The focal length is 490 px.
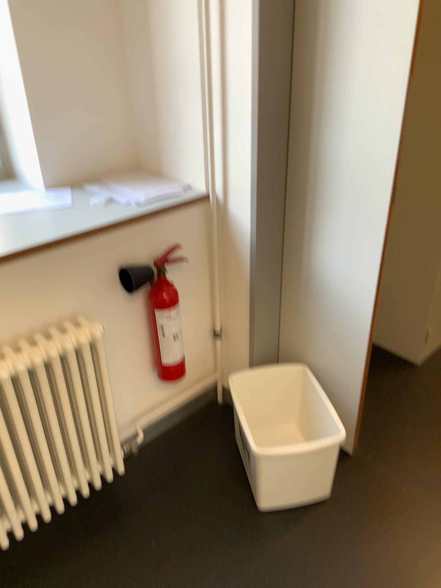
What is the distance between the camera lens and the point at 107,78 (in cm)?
186

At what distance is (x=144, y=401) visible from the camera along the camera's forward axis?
195 cm

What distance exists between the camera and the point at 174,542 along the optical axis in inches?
63.1

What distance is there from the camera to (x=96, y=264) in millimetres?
1570

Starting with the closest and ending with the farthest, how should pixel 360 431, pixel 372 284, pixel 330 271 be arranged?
pixel 372 284
pixel 330 271
pixel 360 431

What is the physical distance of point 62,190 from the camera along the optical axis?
183cm

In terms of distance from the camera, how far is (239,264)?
1819 millimetres

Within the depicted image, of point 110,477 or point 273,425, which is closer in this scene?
point 110,477

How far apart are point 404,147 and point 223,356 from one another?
117 centimetres

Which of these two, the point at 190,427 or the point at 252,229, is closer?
the point at 252,229

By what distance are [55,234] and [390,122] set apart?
101 centimetres

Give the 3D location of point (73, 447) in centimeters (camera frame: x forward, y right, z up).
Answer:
(154, -46, -51)

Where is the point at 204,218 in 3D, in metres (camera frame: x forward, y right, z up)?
(1.81, -0.06, 0.26)

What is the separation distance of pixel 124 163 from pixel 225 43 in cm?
71

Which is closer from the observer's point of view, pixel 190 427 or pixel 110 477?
pixel 110 477

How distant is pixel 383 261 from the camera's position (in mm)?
2266

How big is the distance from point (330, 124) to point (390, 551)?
1.36 m

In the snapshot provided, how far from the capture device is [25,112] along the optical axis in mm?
1739

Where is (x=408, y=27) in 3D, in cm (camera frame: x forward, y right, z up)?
(123, 48, 65)

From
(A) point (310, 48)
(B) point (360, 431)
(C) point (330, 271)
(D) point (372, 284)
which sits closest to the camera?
(A) point (310, 48)

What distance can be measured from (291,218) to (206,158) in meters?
0.37

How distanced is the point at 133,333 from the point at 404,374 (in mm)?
1346

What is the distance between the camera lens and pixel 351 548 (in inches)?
61.8
